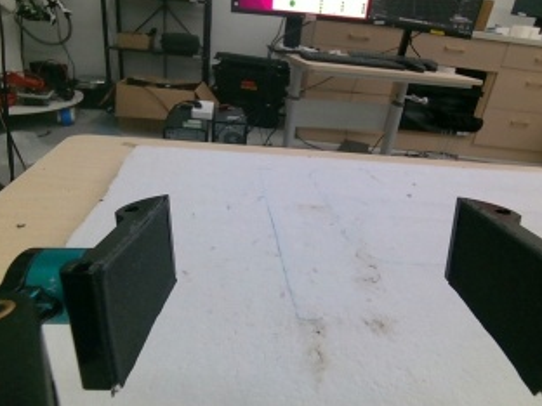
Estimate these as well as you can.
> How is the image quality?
The image is somewhat grainy and soft, but the scene is clear enough to make out.
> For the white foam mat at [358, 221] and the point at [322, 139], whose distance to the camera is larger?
The point at [322, 139].
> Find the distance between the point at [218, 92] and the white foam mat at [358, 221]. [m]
2.7 m.
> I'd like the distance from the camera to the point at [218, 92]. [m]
2.8 m.
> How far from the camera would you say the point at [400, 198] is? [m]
0.4 m.
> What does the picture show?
Two black gripper fingers are held over a stained white sheet on a table, with a cluttered room with desks, monitors and shelves behind.
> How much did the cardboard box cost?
Can't tell from the photo.
